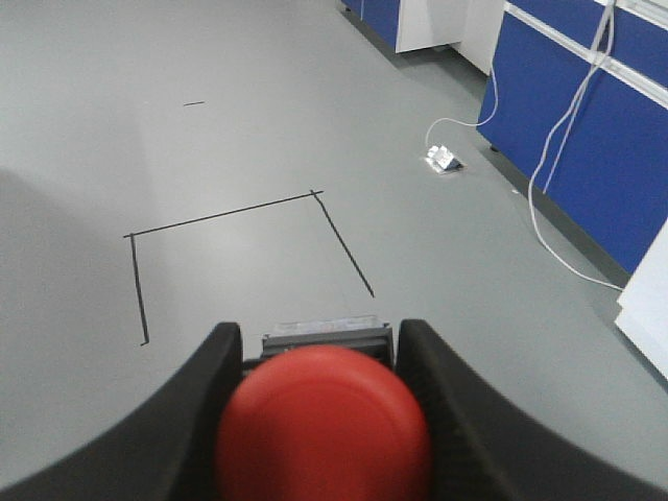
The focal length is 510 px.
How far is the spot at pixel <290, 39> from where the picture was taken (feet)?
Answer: approximately 8.6ft
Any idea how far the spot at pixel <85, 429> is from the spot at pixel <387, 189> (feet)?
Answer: approximately 4.1ft
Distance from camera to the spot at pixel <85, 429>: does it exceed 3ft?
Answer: yes
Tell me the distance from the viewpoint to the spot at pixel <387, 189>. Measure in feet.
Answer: approximately 6.4ft
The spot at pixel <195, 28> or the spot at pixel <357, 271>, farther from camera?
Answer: the spot at pixel <195, 28>
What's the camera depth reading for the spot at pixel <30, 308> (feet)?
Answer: approximately 4.6ft
